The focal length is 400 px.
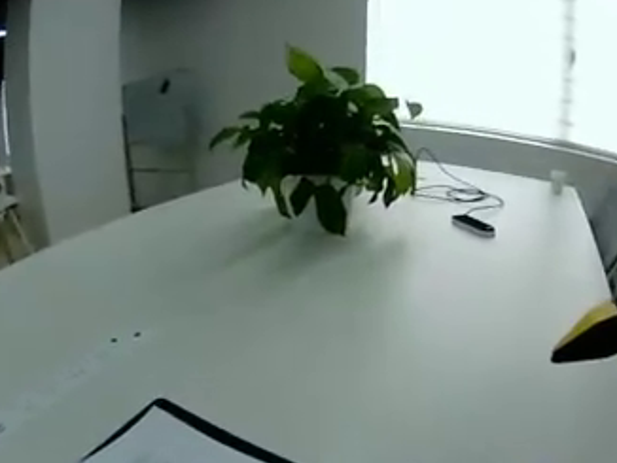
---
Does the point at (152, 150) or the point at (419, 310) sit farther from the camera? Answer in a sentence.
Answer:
Looking at the point at (152, 150) and the point at (419, 310), the one further back is the point at (152, 150).
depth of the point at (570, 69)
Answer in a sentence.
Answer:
The point at (570, 69) lies at roughly 5.7 feet from the camera.
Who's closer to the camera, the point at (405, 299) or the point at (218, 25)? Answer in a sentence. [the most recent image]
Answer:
Comparing how far the point at (405, 299) and the point at (218, 25) are from the camera, the nearer is the point at (405, 299).
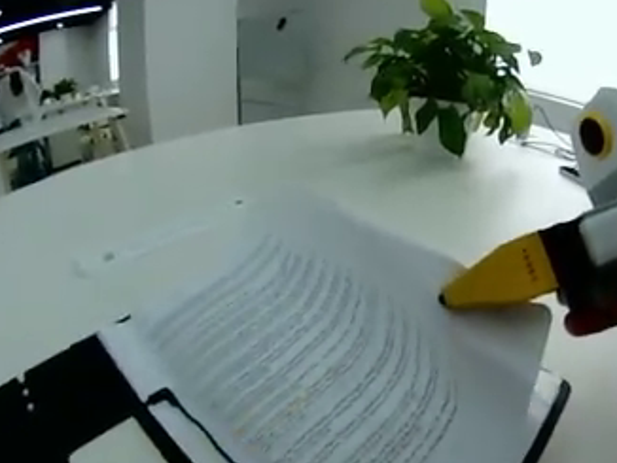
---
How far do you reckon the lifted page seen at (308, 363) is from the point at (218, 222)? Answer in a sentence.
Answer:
The lifted page seen at (308, 363) and the point at (218, 222) sit about 1.0 feet from each other.
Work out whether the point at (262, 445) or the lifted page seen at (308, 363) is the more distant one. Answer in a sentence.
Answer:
From the camera's viewpoint, the farther of the point at (262, 445) and the lifted page seen at (308, 363) is the lifted page seen at (308, 363).
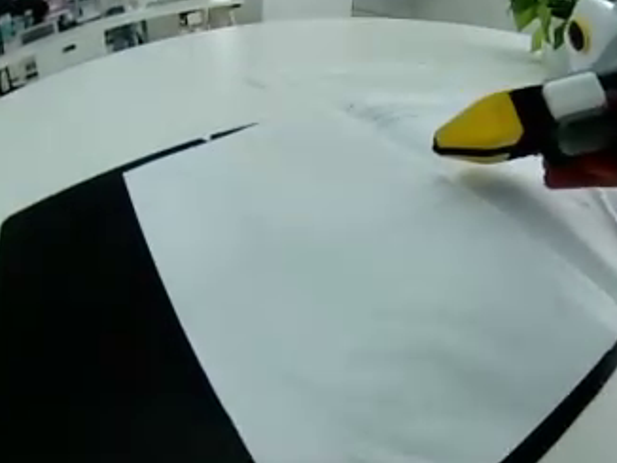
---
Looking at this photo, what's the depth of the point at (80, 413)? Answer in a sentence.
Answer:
The camera is separated from the point at (80, 413) by 0.4 feet.
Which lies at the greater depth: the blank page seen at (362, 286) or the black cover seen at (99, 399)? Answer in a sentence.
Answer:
Of the blank page seen at (362, 286) and the black cover seen at (99, 399), the more distant from the viewpoint is the blank page.
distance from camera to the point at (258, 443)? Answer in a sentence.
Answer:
The point at (258, 443) lies at roughly 0.4 feet from the camera.
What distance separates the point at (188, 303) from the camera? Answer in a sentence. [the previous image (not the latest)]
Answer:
The point at (188, 303) sits 1.1 feet from the camera.
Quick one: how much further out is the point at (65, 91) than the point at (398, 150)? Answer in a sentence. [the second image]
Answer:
The distance from the camera to the point at (65, 91) exceeds that to the point at (398, 150) by 11.7 feet.
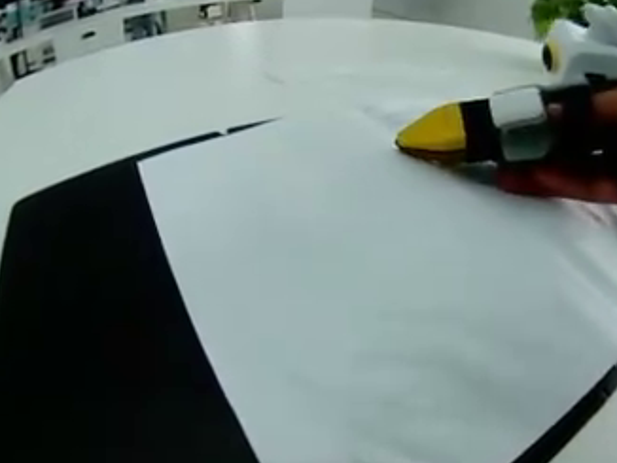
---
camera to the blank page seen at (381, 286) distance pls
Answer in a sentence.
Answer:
The range from the camera to the blank page seen at (381, 286) is 0.6 feet.
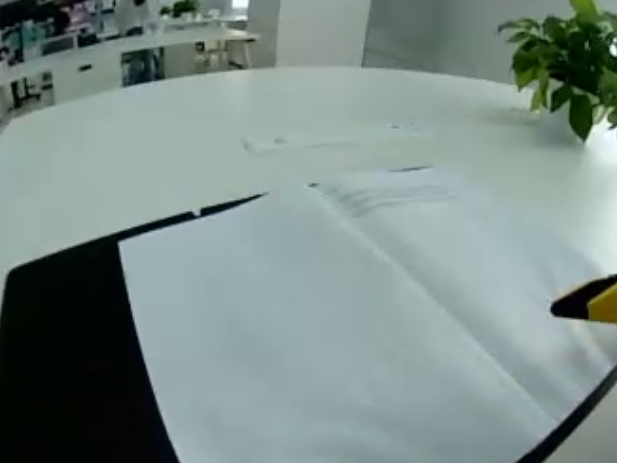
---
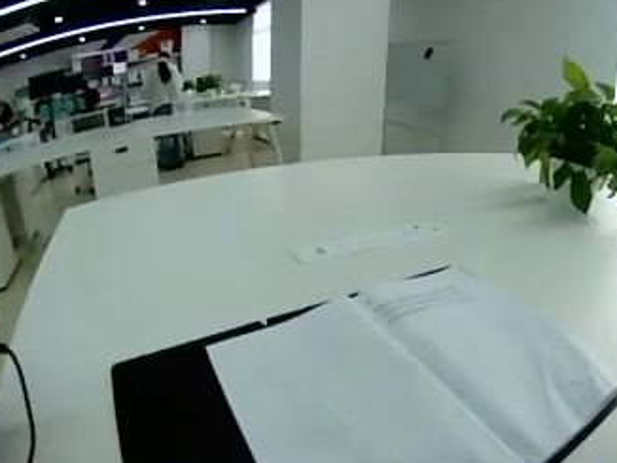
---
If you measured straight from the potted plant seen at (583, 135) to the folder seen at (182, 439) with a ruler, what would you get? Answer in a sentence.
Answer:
A straight line from the potted plant seen at (583, 135) to the folder seen at (182, 439) would be 3.2 feet long.
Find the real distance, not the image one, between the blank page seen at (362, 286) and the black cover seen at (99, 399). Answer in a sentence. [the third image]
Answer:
A string stretched from the blank page seen at (362, 286) to the black cover seen at (99, 399) would measure 0.4 feet.
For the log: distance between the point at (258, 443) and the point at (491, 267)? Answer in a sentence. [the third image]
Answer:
The straight-line distance between the point at (258, 443) and the point at (491, 267) is 0.5 feet.
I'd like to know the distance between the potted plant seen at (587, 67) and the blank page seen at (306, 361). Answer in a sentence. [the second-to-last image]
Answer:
Measured point to point, the potted plant seen at (587, 67) and the blank page seen at (306, 361) are 2.8 feet apart.
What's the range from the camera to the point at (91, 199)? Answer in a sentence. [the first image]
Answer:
The point at (91, 199) sits 8.5 feet from the camera.
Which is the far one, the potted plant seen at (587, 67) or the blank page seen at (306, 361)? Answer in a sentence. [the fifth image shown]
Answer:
When the potted plant seen at (587, 67) and the blank page seen at (306, 361) are compared by camera distance, the farther is the potted plant.
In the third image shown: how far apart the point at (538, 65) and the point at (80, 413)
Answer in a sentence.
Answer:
The straight-line distance between the point at (538, 65) and the point at (80, 413) is 3.2 feet.
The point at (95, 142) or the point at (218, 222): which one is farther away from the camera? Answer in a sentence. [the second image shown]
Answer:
Of the point at (95, 142) and the point at (218, 222), the more remote from the camera is the point at (95, 142).
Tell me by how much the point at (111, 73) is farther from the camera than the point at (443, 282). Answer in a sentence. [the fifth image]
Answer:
The difference in camera distance, the point at (111, 73) minus the point at (443, 282), is 5.3 feet.
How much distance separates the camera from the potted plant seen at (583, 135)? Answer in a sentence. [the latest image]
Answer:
The potted plant seen at (583, 135) sits 2.5 feet from the camera.
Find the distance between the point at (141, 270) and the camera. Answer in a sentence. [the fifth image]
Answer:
Relative to the camera, the point at (141, 270) sits at a depth of 0.9 feet.
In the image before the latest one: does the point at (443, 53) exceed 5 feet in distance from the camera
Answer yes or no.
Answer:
yes
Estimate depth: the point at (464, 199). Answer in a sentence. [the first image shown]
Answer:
The depth of the point at (464, 199) is 3.8 feet.
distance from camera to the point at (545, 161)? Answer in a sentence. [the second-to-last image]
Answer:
From the lens, the point at (545, 161) is about 1.9 feet away.
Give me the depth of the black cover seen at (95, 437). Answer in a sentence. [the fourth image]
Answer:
As far as I can tell, the black cover seen at (95, 437) is 0.4 feet from the camera.
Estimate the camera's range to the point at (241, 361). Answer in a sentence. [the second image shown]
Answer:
The estimated depth of the point at (241, 361) from the camera is 0.9 feet.
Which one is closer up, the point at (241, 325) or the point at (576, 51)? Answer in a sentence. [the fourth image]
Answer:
Between the point at (576, 51) and the point at (241, 325), the nearer to the camera turns out to be the point at (241, 325).
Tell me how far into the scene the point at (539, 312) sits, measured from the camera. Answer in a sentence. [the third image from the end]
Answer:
Measured from the camera, the point at (539, 312) is 0.5 feet away.
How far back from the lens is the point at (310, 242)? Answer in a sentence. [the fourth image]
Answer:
Relative to the camera, the point at (310, 242) sits at a depth of 0.7 feet.
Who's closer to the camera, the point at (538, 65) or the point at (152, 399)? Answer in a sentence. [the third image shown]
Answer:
Of the point at (152, 399) and the point at (538, 65), the one nearer the lens is the point at (152, 399).
